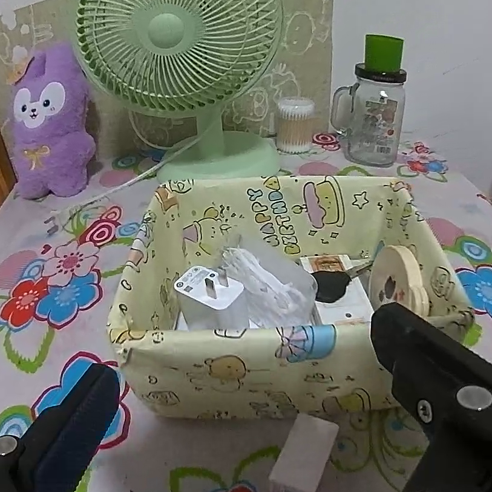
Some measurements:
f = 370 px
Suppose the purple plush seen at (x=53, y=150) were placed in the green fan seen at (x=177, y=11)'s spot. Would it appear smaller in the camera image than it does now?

no

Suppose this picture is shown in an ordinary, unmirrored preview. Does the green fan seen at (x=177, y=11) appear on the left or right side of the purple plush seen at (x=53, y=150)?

right

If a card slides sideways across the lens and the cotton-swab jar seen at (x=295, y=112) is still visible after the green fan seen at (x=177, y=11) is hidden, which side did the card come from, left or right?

left

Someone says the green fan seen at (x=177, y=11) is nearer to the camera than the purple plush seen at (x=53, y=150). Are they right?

yes

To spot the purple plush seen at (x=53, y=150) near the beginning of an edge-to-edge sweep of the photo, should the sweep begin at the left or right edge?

left

